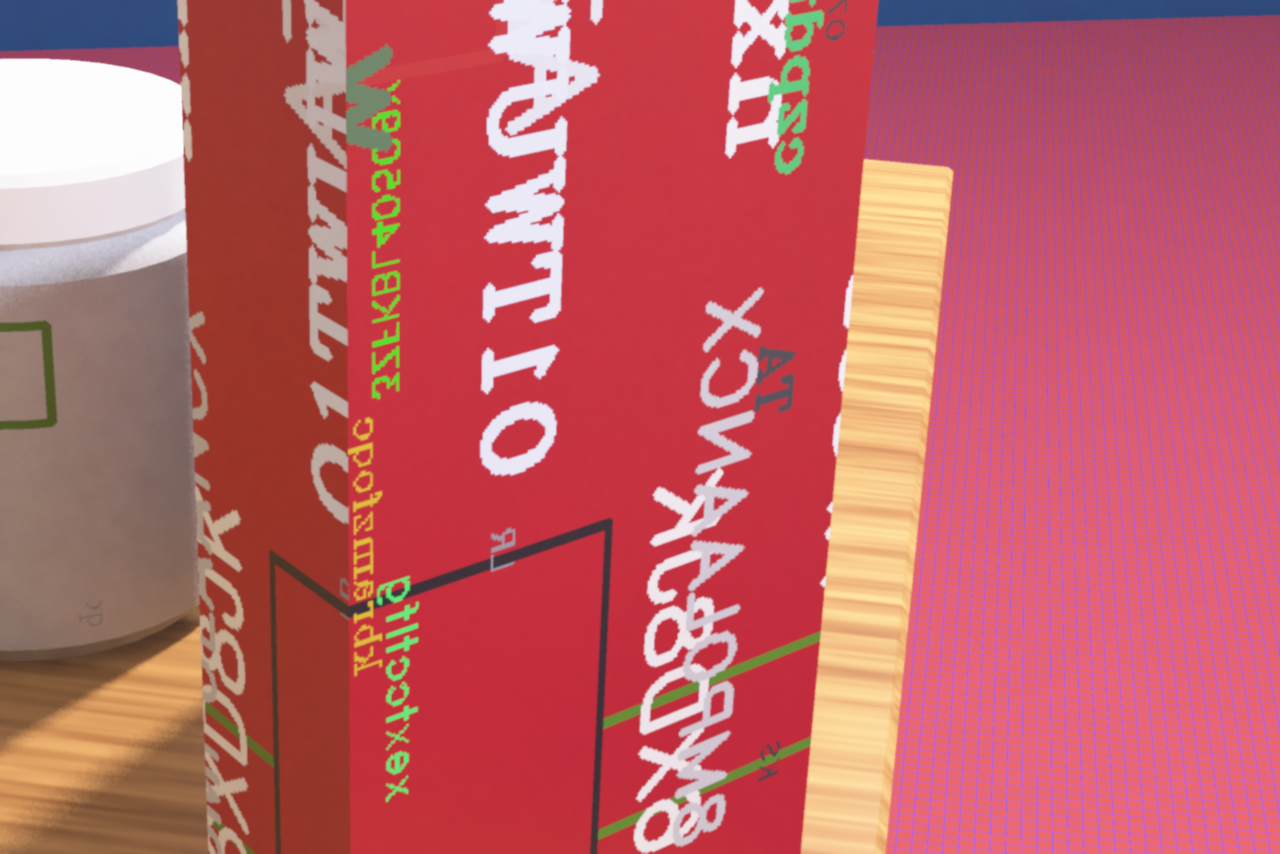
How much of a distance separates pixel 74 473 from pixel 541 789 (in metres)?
0.150

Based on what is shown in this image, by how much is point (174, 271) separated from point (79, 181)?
0.028 metres

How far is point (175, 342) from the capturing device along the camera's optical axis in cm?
46.5

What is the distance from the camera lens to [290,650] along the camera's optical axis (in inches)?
13.07

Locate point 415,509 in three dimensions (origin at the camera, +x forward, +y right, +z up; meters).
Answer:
(0.318, -0.030, -0.011)

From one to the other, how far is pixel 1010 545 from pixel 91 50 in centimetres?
206.7

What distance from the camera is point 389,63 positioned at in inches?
11.36

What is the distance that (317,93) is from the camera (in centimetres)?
29.1

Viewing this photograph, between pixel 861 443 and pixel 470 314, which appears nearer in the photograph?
pixel 470 314

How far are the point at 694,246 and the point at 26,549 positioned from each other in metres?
0.189

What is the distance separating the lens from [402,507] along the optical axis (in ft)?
1.037

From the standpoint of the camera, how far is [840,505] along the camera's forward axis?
1.847ft

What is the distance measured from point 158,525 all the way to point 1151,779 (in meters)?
1.696

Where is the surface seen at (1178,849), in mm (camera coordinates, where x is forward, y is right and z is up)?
(1965, 446, -350)

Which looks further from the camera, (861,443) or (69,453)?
(861,443)

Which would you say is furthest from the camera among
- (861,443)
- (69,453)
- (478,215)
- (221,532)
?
(861,443)

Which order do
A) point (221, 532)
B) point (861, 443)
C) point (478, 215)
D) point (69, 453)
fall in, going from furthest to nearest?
point (861, 443)
point (69, 453)
point (221, 532)
point (478, 215)

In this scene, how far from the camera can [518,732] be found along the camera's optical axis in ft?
1.137

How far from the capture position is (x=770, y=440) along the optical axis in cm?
36.0

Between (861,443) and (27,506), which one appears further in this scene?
(861,443)

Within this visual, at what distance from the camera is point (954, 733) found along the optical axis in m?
2.112

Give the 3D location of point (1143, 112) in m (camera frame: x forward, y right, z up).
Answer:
(3.850, 0.818, 0.511)

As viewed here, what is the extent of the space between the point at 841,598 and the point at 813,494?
15.4 cm
